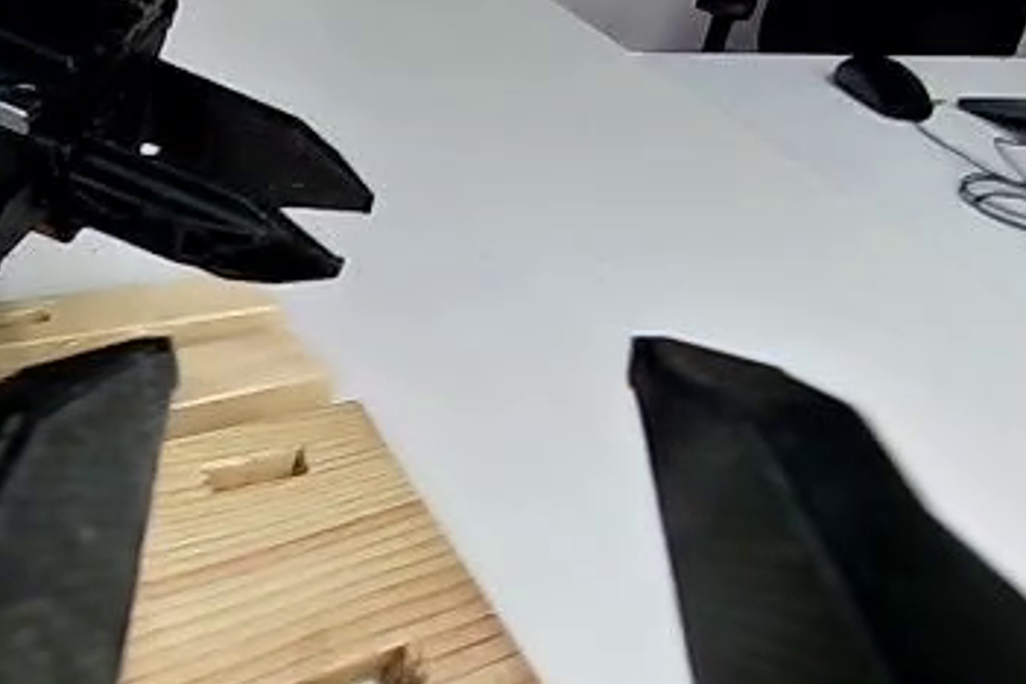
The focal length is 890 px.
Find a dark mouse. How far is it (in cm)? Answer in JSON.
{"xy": [887, 86], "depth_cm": 78.6}
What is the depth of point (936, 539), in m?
0.063
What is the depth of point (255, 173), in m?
0.296
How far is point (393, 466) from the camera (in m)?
0.315
